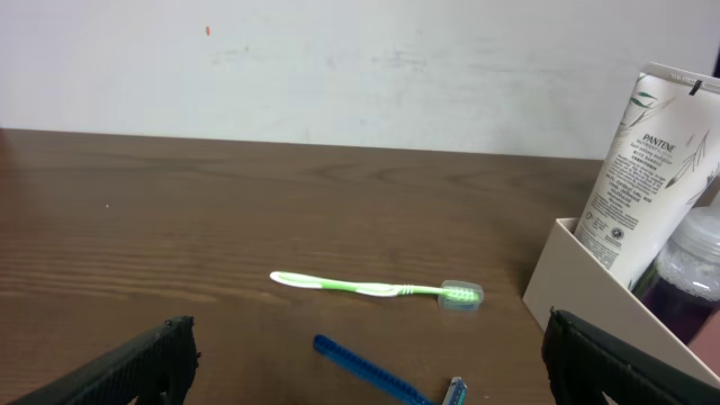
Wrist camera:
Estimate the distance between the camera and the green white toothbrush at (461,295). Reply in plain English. Close to 31.5 centimeters.
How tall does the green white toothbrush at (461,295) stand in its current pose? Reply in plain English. It stands 2.2 centimeters high.
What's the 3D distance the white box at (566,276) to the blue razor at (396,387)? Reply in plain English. Roughly 14.8 centimeters in a straight line.
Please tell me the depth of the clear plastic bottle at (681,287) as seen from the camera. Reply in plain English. Looks like 22.5 centimeters.
